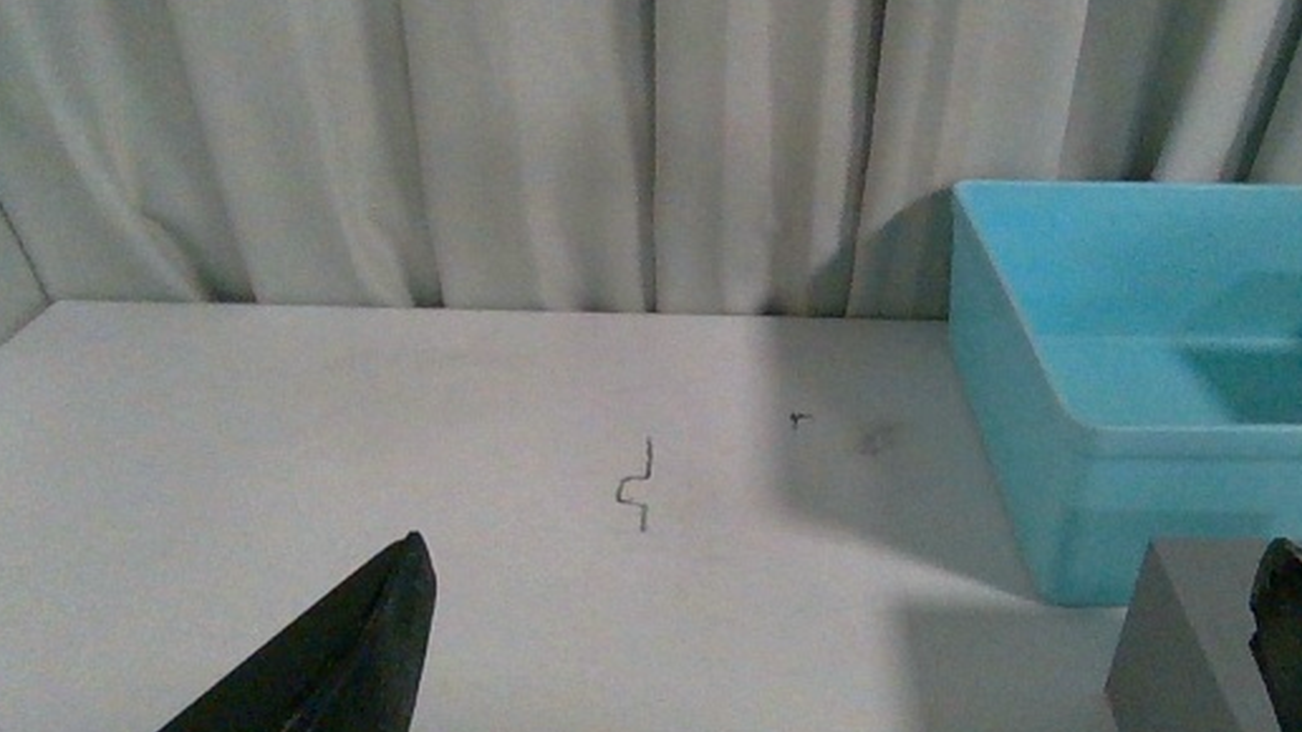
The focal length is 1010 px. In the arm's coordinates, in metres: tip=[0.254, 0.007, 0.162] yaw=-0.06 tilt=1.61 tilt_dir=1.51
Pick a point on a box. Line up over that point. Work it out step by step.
Box: at (1114, 450)
Spot straight below the gripper: below the picture
Error right in the picture ≈ 0.140 m
Error up in the picture ≈ 0.232 m
Picture right, in the arm's axes = (cos(yaw), sin(yaw)) = (cos(-0.06), sin(-0.06)) = (0.998, -0.060)
Picture up, in the arm's axes = (-sin(yaw), cos(yaw)) = (0.060, 0.998)
Move = error right × picture right + error up × picture up = 0.140 × (0.998, -0.060) + 0.232 × (0.060, 0.998) = (0.154, 0.223) m
Target = tip + move = (0.254, 0.007) + (0.154, 0.223) = (0.408, 0.230) m
Distance to move = √(0.154² + 0.223²) = 0.271 m
Lined up before moving (within 0.02 m)? 0.271 ≥ 0.02, so no
